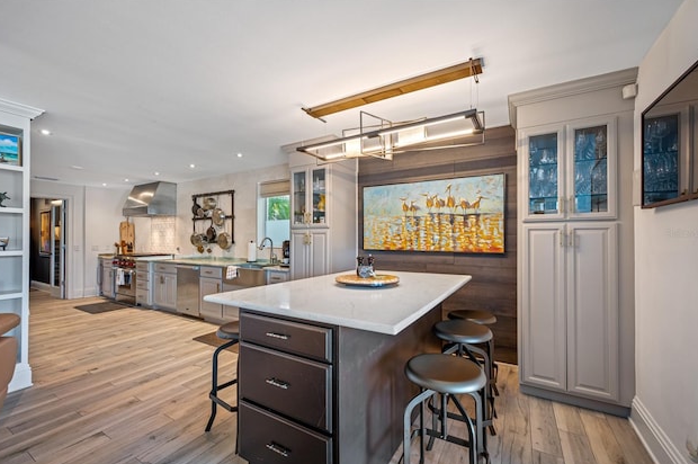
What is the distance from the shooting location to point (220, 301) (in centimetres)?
166

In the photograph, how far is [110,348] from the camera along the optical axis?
3.56 m

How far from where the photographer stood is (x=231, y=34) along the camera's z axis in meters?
1.77

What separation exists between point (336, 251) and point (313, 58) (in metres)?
2.17

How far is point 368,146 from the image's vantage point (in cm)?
233

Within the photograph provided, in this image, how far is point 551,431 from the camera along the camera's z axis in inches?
82.2

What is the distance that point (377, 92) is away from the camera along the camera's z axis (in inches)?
96.6

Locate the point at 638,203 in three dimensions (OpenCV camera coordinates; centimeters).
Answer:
(190, -19, 211)

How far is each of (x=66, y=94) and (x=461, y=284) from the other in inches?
132

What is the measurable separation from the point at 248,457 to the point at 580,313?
242 centimetres

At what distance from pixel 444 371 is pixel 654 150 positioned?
1761 millimetres

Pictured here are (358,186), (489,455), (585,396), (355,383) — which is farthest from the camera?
(358,186)

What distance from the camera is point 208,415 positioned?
2244 millimetres

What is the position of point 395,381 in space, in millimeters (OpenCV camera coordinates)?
(274, 877, 1873)

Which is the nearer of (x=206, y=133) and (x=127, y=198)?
(x=206, y=133)

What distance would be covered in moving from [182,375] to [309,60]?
2.84m

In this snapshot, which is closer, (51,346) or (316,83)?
(316,83)

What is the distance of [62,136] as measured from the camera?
3508 millimetres

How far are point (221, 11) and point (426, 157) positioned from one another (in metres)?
2.51

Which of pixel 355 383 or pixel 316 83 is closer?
pixel 355 383

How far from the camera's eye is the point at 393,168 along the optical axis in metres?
3.80

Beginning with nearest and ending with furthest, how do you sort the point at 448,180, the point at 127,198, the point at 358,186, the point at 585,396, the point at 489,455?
the point at 489,455
the point at 585,396
the point at 448,180
the point at 358,186
the point at 127,198

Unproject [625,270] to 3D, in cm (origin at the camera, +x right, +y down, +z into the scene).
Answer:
(194, 27, 226)
